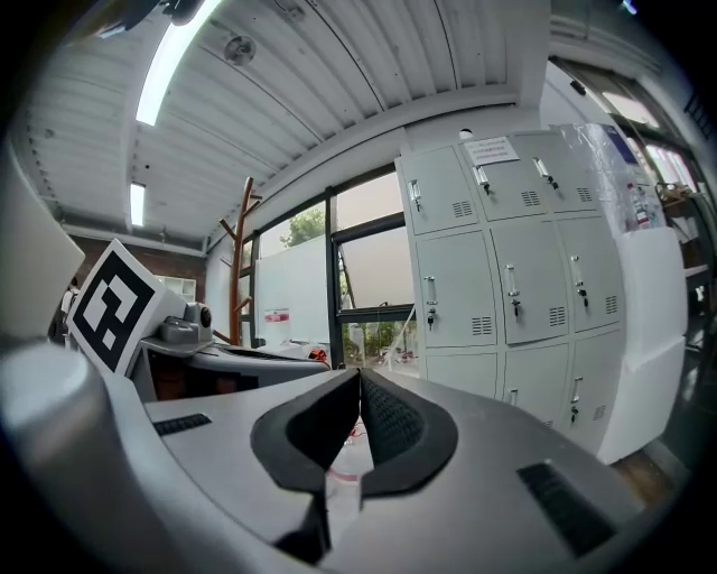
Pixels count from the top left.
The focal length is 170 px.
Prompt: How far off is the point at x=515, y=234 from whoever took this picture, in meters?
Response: 0.475 meters

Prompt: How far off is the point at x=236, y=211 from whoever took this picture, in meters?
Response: 2.357 meters

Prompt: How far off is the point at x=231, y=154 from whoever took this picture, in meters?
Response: 1.370 meters

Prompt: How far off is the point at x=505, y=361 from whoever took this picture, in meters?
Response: 0.456 meters

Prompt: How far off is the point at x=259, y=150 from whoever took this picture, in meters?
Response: 1.452 meters

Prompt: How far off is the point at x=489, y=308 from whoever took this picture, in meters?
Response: 0.508 meters

